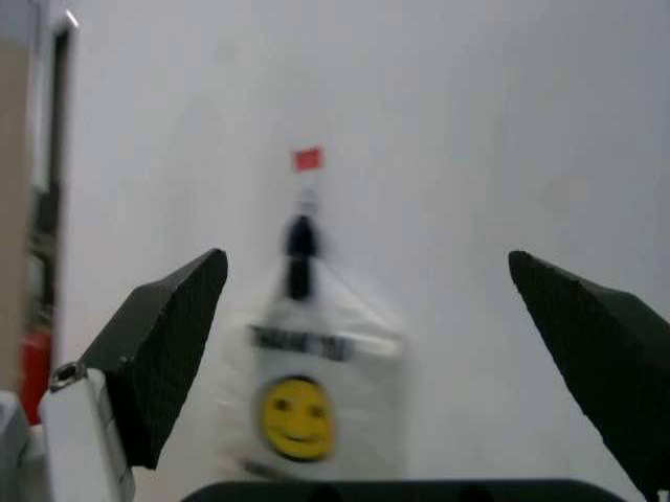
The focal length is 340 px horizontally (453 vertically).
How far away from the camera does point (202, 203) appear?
0.629 metres

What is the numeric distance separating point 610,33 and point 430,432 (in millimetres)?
376

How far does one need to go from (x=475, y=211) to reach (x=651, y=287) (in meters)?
0.168

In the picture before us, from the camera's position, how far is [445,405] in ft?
1.324

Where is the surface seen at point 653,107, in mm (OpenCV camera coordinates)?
(311, -105, 326)

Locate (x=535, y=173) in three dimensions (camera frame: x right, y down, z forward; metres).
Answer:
(0.224, -0.066, 0.372)

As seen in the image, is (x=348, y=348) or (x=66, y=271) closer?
(x=348, y=348)

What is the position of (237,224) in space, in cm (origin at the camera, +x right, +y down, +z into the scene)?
(-16.3, -3.6, 58.3)

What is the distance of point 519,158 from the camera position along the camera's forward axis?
0.380 meters

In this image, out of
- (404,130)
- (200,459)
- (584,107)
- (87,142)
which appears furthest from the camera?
(87,142)

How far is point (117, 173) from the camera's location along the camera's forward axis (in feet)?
2.551

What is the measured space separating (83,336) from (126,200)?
284 mm

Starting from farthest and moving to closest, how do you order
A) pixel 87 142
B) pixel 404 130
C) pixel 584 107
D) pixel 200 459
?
pixel 87 142
pixel 200 459
pixel 404 130
pixel 584 107

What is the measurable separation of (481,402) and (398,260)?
6.17 inches

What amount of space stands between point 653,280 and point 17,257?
2.361 metres

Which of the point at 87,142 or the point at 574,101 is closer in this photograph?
the point at 574,101

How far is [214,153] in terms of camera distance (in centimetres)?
62.2

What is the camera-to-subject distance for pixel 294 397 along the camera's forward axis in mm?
484

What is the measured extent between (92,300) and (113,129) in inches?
12.17

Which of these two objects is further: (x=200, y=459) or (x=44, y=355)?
(x=44, y=355)

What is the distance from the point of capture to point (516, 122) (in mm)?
383

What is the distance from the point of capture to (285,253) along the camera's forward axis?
1.707 feet

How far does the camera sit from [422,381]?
0.418 meters
